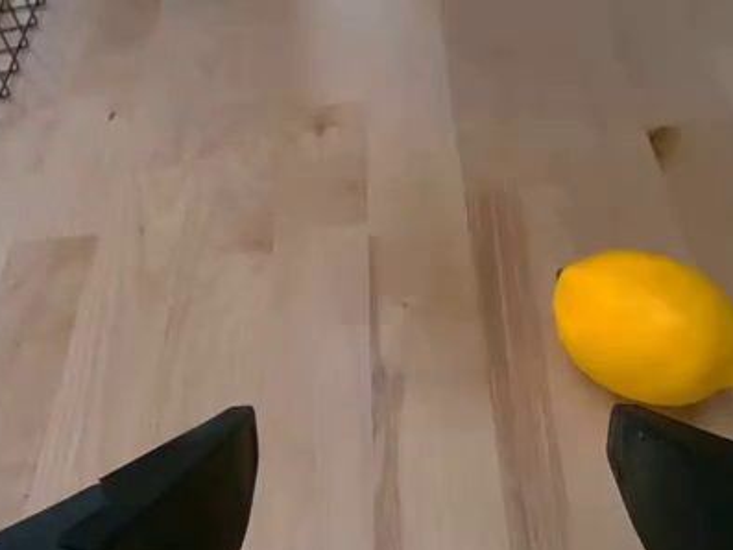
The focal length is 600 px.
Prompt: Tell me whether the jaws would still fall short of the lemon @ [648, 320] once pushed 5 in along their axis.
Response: no

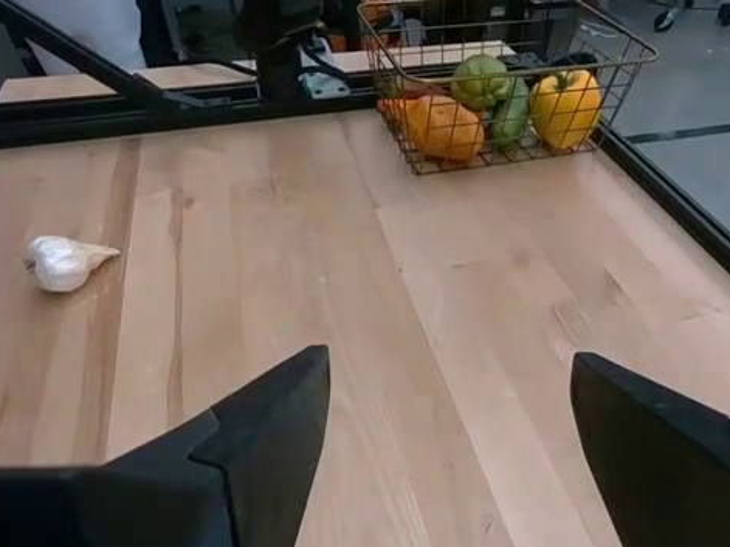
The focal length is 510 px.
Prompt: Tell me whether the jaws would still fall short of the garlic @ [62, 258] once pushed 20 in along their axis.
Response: no

